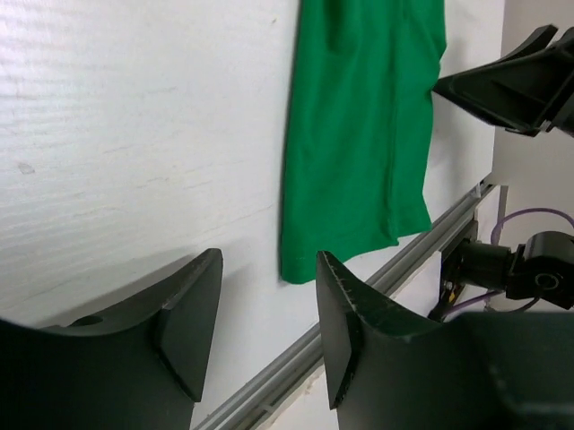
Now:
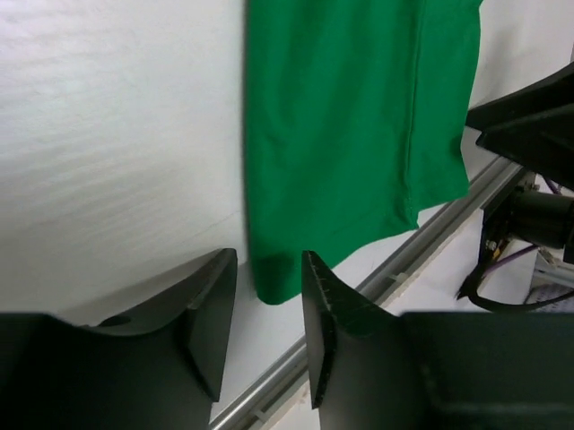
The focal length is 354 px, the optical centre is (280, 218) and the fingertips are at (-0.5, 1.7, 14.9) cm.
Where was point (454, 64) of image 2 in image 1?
[418, 126]
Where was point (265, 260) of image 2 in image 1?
[293, 245]
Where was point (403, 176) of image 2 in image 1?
[386, 201]
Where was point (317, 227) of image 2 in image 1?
[326, 230]
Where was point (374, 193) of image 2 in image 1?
[365, 214]
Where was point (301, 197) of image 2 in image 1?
[317, 202]
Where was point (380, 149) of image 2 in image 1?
[369, 179]
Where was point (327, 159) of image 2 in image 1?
[335, 177]
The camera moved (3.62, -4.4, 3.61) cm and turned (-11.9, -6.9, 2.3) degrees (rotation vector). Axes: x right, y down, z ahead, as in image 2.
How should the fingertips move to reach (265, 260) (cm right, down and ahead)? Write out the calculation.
Same point in image 1: (293, 245)
Lens distortion: small
Without the rotation = (293, 245) rotated by (11.9, 6.9, -2.3) degrees = (336, 170)
Disparity in y = 170 - 260 = -90 px
Pixels from centre = 170 - 218 = -48 px
Depth = (focal length × move down - pixels from centre × move ahead) / disparity = (354 × (-4.4) - (-48) × 3.61) / (-90) = (-1557.6 - (-173.28)) / (-90) = -1384.32 / (-90) = 15.4 cm
Right of the camera = (x - centre x) × depth / focal length = (265 - 280) × 15.4 / 354 = -0.7 cm
Down from the camera = (y - centre y) × depth / focal length = (260 - 218) × 15.4 / 354 = 1.8 cm
From the fingertips = (right, down, depth) - fingertips = (-0.7, 1.8, 15.4) - (-0.5, 1.7, 14.9) = (-0.2, 0.1, 0.5) cm
Is that point where the fingertips would close? yes
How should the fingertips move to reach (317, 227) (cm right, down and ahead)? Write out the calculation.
Same point in image 1: (326, 230)
Lens distortion: small
Without the rotation = (326, 230) rotated by (11.9, 6.9, -2.3) degrees = (370, 152)
Disparity in y = 152 - 227 = -75 px
Pixels from centre = 152 - 218 = -66 px
Depth = (focal length × move down - pixels from centre × move ahead) / disparity = (354 × (-4.4) - (-66) × 3.61) / (-75) = (-1557.6 - (-238.26)) / (-75) = -1319.34 / (-75) = 17.6 cm
Right of the camera = (x - centre x) × depth / focal length = (317 - 280) × 17.6 / 354 = 1.8 cm
Down from the camera = (y - centre y) × depth / focal length = (227 - 218) × 17.6 / 354 = 0.4 cm
From the fingertips = (right, down, depth) - fingertips = (1.8, 0.4, 17.6) - (-0.5, 1.7, 14.9) = (2.3, -1.3, 2.7) cm
Is that point where the fingertips would close? no
